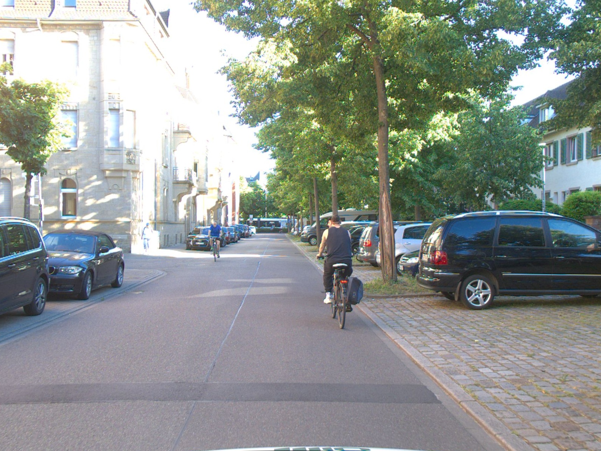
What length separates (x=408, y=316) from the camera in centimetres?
1056

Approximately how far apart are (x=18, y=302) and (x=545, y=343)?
796cm

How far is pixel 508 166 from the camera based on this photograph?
2275 centimetres

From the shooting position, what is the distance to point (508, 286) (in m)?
11.4

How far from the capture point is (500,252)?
37.3 feet

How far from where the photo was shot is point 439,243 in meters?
11.5

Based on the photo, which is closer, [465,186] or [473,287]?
[473,287]

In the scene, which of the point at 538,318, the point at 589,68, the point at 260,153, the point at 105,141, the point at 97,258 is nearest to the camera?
the point at 538,318

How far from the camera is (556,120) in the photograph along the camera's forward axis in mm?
12974

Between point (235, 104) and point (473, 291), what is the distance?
6.39 metres

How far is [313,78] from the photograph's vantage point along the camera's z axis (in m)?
13.6

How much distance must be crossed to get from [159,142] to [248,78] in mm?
27227

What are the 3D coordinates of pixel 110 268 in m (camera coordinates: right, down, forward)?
(-4.60, 1.00, 14.59)

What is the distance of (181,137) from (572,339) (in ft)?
127

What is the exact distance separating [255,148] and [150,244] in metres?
11.1

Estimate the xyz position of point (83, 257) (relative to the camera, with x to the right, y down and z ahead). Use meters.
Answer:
(-4.73, 0.67, 13.14)

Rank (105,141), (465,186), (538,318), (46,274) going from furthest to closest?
1. (105,141)
2. (465,186)
3. (46,274)
4. (538,318)

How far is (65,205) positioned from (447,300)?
26133mm

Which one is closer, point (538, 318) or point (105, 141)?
point (538, 318)

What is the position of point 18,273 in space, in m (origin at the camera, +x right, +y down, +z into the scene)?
(-4.53, 0.73, 9.65)

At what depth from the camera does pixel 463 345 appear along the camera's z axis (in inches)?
310

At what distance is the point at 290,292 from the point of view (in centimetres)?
1445

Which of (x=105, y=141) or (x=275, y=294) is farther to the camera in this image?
(x=105, y=141)
